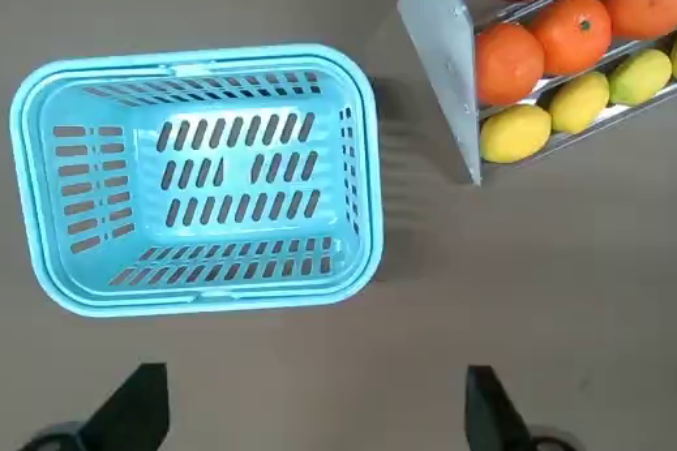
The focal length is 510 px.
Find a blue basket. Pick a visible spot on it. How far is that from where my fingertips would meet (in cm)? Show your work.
Where the fingertips would meet: pixel (319, 373), depth ≈ 15.6 cm
Blue basket: pixel (195, 181), depth ≈ 62.7 cm
Forward = object depth − fingertip depth = 62.7 − 15.6 = 47.1 cm
Right of the fingertips ≈ -17.9 cm
Down from the fingertips ≈ -8.5 cm
Straight-line distance = √(forward² + right² + down²) = √(47.1² + (-17.9)² + (-8.5)²) = 51.1 cm
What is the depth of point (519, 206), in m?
0.638
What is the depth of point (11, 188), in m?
0.624
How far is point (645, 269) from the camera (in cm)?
65.3
